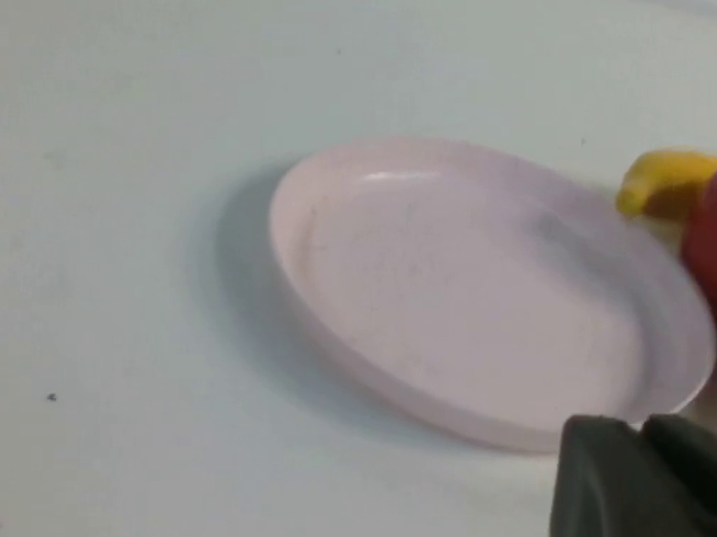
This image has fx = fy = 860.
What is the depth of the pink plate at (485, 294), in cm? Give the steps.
Actual size: about 18.2 cm
Edges: (272, 202), (701, 388)
Apparent size = sqrt((701 - 272)^2 + (388 - 202)^2) = 468 px
Depth = focal length * actual size / apparent size = 860 * 18.2 / 468 = 33.4 cm
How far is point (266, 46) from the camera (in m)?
0.520
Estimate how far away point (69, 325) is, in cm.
30.9
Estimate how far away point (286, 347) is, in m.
0.321
